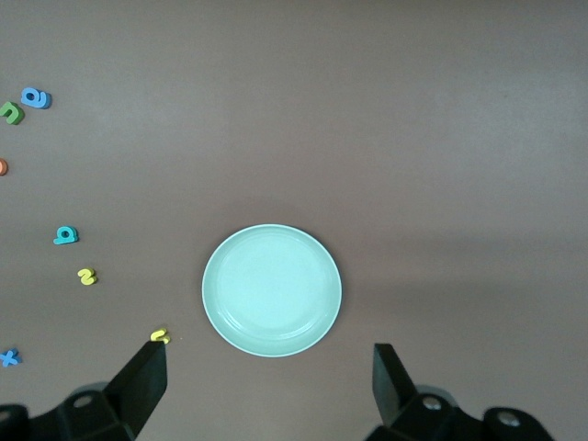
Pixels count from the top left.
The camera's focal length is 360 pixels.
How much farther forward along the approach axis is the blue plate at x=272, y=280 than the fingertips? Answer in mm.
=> About 353 mm along the axis.
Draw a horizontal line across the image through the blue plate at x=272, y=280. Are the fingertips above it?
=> No.
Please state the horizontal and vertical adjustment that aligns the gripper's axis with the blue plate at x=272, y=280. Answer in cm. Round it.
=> You'd move 2 cm to the left and 7 cm down.
